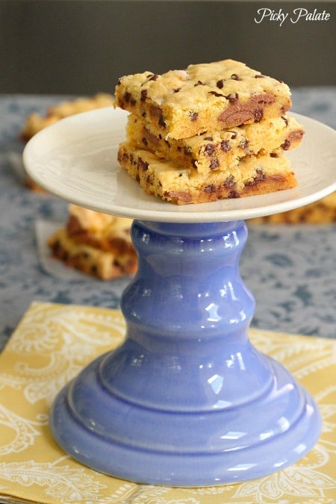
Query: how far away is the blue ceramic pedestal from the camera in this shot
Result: 63.5 centimeters
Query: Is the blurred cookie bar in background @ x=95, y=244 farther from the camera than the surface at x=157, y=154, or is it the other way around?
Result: the blurred cookie bar in background @ x=95, y=244
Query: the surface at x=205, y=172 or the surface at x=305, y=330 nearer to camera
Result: the surface at x=205, y=172
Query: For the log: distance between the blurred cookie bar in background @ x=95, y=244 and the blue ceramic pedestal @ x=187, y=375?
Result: 26.5 centimeters
